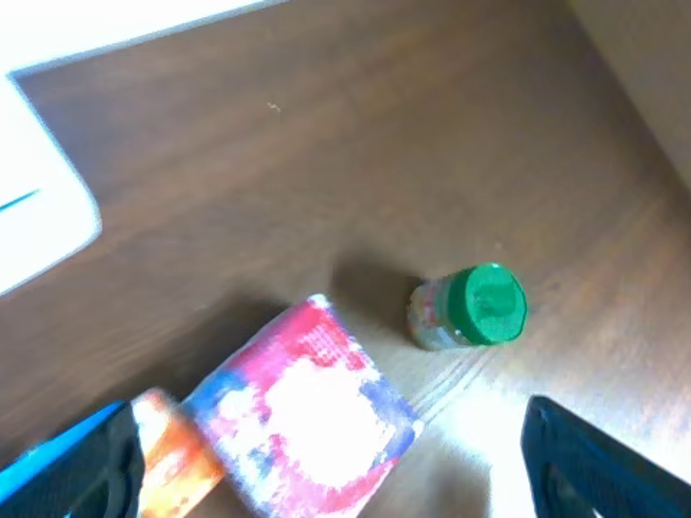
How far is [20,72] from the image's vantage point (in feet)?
1.113

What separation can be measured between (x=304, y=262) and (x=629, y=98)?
63.9 centimetres

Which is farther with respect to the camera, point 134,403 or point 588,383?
point 588,383

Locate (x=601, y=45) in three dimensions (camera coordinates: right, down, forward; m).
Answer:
(0.400, -0.335, 0.737)

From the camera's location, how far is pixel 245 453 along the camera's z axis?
290mm

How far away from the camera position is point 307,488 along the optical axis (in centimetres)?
29.7

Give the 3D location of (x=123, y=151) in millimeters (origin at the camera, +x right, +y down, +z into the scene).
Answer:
(-174, -84, 360)

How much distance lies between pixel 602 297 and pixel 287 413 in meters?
0.452

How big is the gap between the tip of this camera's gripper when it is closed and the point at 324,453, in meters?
0.229

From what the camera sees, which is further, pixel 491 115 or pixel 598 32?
pixel 598 32

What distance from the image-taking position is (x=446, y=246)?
0.485 m

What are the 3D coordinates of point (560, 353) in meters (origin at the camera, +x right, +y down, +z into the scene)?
(0.237, 0.104, 0.518)

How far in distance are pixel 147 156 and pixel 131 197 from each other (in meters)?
0.038

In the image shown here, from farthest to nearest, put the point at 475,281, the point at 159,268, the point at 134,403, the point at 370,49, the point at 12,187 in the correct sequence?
the point at 370,49 → the point at 475,281 → the point at 159,268 → the point at 134,403 → the point at 12,187

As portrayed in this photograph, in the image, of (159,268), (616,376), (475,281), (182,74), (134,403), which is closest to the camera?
(134,403)

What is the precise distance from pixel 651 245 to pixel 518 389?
0.342m

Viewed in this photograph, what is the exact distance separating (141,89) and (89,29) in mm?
54

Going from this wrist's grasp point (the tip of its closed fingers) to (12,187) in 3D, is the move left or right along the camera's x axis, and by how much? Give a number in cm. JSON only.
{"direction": "left", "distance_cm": 18.6}

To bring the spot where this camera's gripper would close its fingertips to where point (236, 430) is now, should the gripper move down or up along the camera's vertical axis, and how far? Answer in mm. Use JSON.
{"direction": "down", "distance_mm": 74}

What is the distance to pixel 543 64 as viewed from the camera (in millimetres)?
655

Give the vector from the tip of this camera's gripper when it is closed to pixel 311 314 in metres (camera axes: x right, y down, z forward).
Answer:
(-0.021, 0.006, 0.242)

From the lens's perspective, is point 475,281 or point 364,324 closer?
point 475,281

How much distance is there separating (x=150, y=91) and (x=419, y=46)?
0.317m

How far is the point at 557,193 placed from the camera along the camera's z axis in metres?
0.593

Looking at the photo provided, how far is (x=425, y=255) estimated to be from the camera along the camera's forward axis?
1.539 feet

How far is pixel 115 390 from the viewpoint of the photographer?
1.034 feet

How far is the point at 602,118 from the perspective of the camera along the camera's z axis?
2.253 ft
